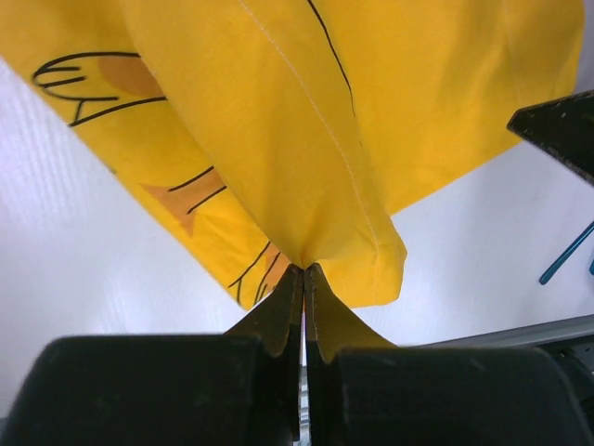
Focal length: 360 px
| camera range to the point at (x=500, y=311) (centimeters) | 39 |
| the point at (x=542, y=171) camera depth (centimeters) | 30 |
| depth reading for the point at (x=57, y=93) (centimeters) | 19 |
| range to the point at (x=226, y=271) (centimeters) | 27 |
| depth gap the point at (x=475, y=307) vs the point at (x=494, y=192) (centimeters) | 8 |
